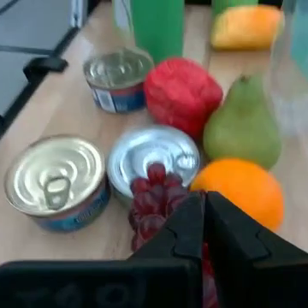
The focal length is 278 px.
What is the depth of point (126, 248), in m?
0.241
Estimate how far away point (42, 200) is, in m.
0.226
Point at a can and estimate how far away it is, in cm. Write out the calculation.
Position in the image: (57, 181)
Edge pixels: (5, 182), (106, 182)
Apparent span = 106 − 5 = 101 px
Physical span ≈ 8.5 cm
Distance from the camera = focal length × physical span / apparent span = 278 × 8.5 / 101 = 23.4 cm
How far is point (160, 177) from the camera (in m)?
0.217
